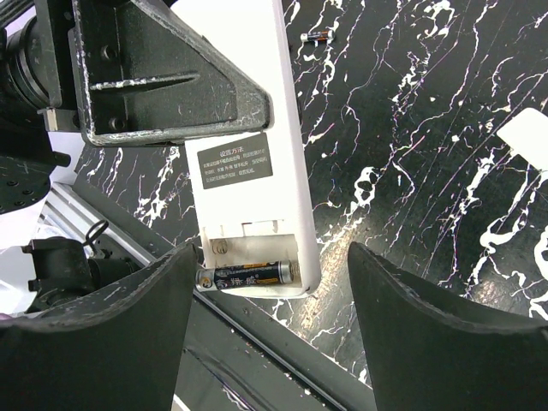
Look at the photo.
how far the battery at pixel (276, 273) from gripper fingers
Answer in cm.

1.5

